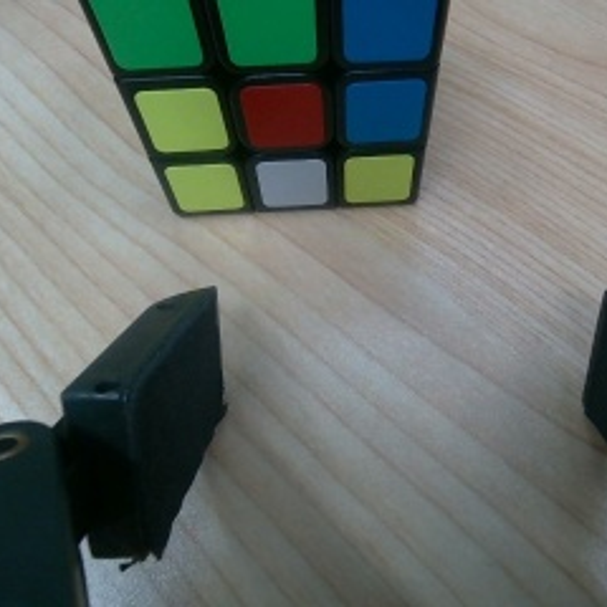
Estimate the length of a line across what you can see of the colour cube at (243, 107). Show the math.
Physical size: about 4.9 cm
Edge pixels: (127, 107), (431, 107)
Apparent size = 431 - 127 = 304 px
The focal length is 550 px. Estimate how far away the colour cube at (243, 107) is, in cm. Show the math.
Distance = focal length * physical size / apparent size = 550 * 4.9 / 304 = 8.9 cm
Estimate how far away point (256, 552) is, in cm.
9.2
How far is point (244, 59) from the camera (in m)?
0.081
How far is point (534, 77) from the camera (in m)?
0.147
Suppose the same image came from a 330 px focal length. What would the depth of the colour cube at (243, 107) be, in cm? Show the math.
Distance = focal length * physical size / apparent size = 330 * 4.9 / 304 = 5.3 cm
